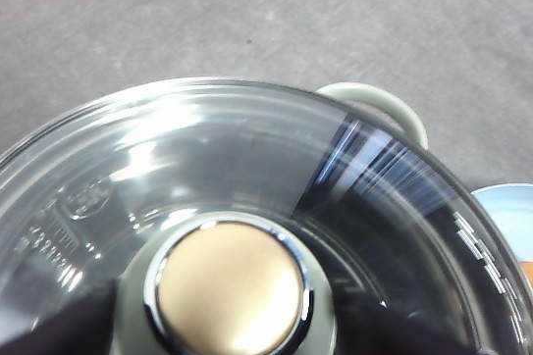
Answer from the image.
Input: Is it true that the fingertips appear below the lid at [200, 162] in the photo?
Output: Yes.
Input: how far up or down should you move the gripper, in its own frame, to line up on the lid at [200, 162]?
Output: The up/down move of the end effector in its own frame that lines it up with the lid at [200, 162] is 1.3 cm up.
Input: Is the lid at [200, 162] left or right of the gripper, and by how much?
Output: Measured sideways from the fingers, the position of the lid at [200, 162] is 1.2 cm to the left.
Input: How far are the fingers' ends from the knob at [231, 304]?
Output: The separation between the fingertips and the knob at [231, 304] measures 1.2 cm.
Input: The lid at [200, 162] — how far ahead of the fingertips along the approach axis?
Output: Along the tool axis, the lid at [200, 162] sits beyond the tool tip by 9.6 cm.
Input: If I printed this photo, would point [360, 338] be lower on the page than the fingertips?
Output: Yes.
